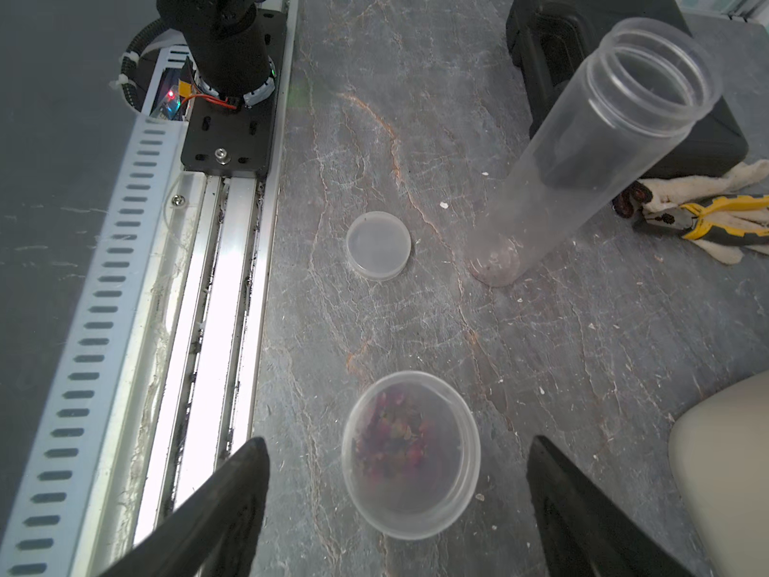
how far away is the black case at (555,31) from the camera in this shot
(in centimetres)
Roughly 34.5 centimetres.

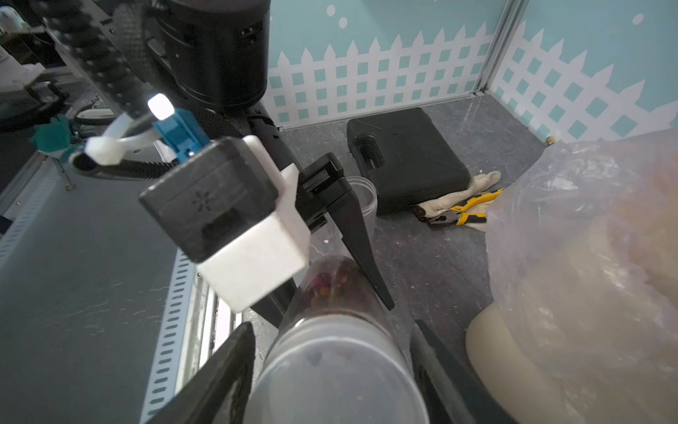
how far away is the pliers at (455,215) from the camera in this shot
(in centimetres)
Roughly 44.2 centimetres.

